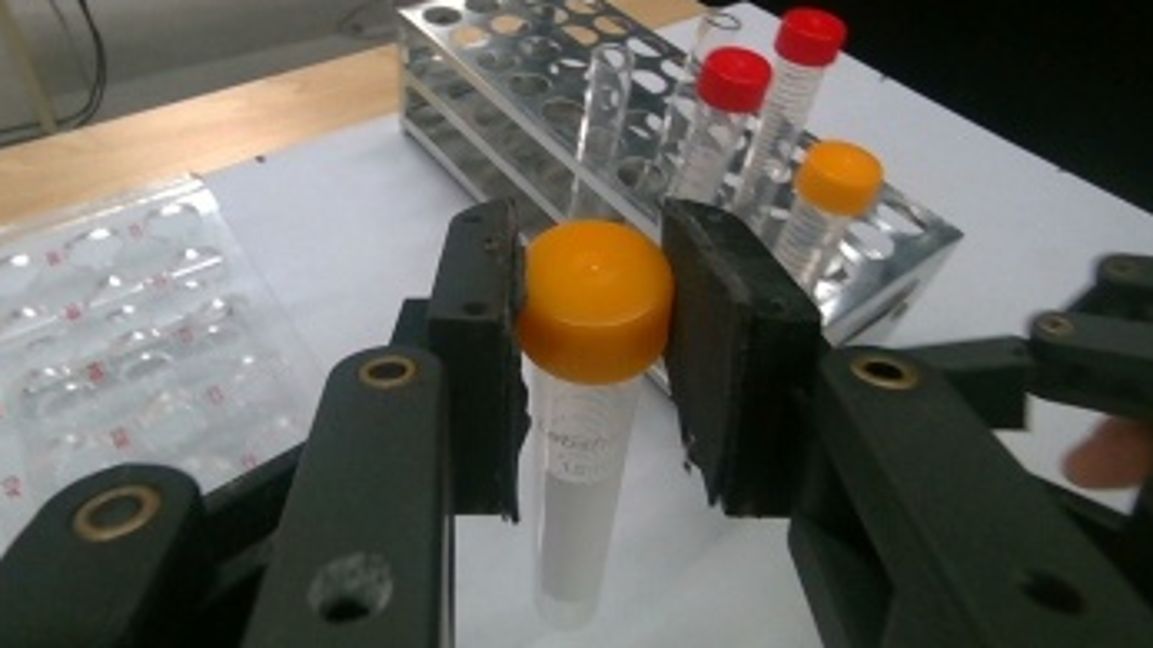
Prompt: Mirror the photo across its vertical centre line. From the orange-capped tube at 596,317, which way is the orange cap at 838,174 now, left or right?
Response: Left

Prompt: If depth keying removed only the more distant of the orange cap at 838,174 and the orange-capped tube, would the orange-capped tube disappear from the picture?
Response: No

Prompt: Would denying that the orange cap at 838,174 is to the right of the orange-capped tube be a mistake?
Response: Yes

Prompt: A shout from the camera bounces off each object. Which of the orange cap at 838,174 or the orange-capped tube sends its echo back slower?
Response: The orange cap

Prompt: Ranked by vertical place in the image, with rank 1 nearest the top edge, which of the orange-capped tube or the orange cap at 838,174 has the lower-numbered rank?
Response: The orange cap

